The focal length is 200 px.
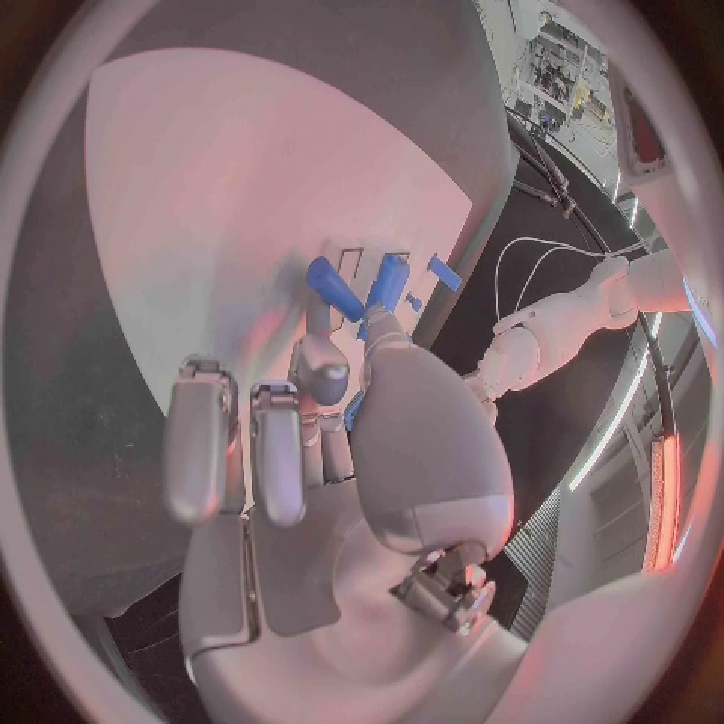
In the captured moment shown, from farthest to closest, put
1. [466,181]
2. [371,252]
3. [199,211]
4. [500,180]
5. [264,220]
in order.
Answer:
[500,180] → [466,181] → [371,252] → [264,220] → [199,211]

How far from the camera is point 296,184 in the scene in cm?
8.1

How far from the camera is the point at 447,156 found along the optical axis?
0.492 feet

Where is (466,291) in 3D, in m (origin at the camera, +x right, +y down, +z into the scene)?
(0.383, -0.189, 0.617)

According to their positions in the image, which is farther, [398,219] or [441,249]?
[441,249]

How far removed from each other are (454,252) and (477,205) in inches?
3.38

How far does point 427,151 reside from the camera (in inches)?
5.08

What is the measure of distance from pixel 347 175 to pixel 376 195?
1.21 inches

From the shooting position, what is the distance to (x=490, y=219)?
1.369 feet

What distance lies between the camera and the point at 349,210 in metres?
0.112

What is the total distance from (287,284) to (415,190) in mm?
126

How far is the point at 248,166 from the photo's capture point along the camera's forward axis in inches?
2.40

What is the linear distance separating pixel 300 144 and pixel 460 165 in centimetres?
20.9

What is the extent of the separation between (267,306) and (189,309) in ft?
0.144

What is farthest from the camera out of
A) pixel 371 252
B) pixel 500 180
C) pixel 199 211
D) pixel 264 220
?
pixel 500 180

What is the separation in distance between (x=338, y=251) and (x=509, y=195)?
2.389 ft

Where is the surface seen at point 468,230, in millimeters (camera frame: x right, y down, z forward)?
(212, -195, 314)

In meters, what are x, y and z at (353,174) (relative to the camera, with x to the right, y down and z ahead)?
(0.000, -0.086, 0.099)

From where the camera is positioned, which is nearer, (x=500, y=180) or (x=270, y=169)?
(x=270, y=169)

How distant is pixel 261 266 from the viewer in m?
0.092

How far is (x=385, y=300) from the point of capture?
0.513 feet

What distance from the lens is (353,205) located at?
0.369 feet

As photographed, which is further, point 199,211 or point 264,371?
point 264,371
